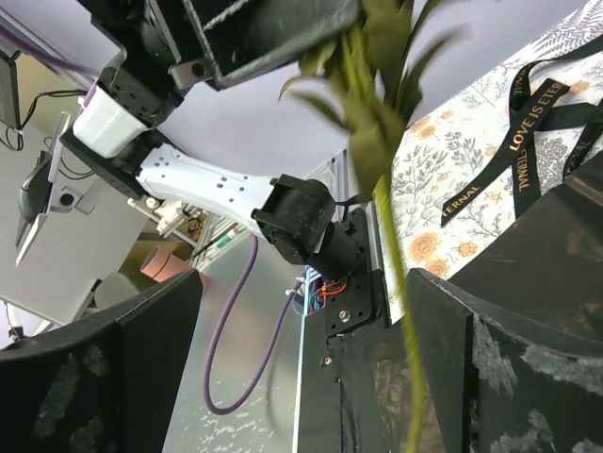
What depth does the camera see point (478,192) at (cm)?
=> 41.7
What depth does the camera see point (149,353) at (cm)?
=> 10.0
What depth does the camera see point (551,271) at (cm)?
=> 29.7
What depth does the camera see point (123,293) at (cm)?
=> 186.4
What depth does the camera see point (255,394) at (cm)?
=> 48.2
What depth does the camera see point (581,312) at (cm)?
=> 26.7
